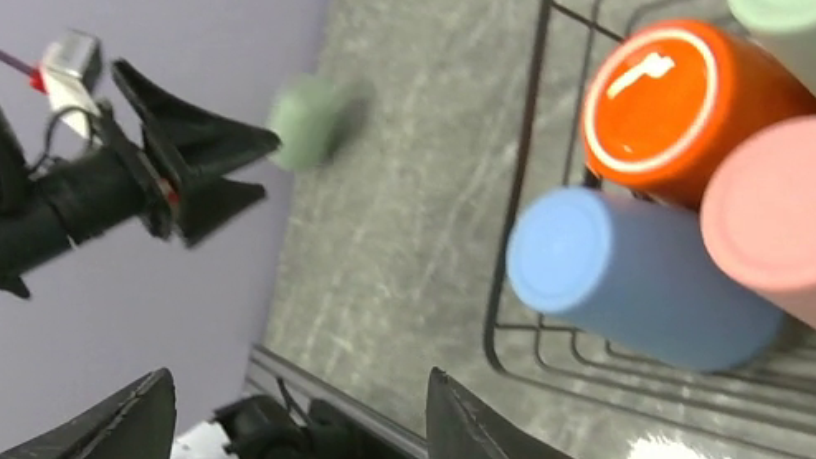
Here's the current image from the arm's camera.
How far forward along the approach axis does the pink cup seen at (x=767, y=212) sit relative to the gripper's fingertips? 9cm
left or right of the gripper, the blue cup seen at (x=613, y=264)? right
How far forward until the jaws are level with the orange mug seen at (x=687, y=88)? 19cm
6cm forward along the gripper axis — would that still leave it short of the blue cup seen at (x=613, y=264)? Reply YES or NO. YES
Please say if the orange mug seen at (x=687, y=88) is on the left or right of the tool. right
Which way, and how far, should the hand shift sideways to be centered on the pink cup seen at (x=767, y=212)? right by 16cm
